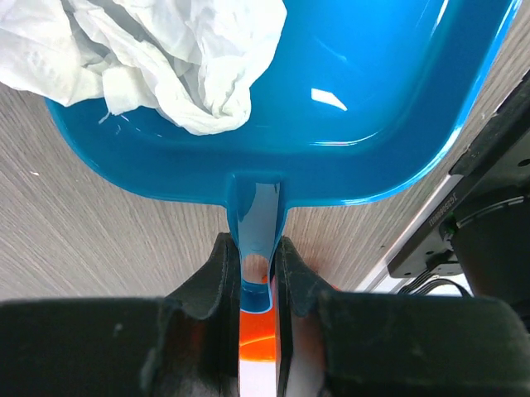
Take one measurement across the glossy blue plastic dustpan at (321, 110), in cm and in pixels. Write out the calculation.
True span ≈ 11.1 cm
Endpoints: (134, 191), (506, 31)
Span in the image = √((506 - 134)² + (191 - 31)²) = 405 px
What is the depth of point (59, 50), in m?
0.080
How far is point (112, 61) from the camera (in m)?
0.089
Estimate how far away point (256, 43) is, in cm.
8.0
